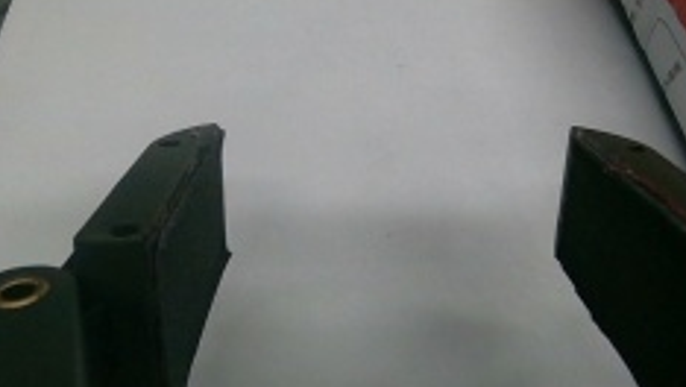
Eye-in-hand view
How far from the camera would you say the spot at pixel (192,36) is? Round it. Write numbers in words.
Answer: sixteen centimetres
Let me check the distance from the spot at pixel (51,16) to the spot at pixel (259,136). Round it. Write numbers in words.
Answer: seven centimetres
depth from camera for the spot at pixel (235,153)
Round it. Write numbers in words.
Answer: fourteen centimetres
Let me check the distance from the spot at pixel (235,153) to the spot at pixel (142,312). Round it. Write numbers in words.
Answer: seven centimetres
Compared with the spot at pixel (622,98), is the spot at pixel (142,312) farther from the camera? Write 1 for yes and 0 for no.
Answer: 0
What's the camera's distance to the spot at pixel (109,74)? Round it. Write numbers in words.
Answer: fifteen centimetres
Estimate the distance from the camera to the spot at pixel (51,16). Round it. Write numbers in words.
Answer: sixteen centimetres
